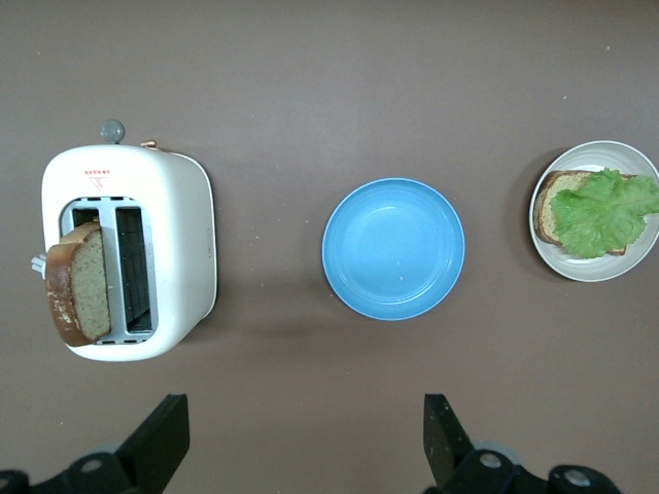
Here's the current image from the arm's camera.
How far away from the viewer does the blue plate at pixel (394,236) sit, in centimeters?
~56.4 cm
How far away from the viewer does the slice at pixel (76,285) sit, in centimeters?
~34.7 cm
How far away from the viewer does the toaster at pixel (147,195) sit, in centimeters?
~38.9 cm
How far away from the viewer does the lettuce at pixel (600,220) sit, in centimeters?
~54.3 cm
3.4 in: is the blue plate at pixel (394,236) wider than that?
yes
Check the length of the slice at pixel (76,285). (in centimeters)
~10.5 cm
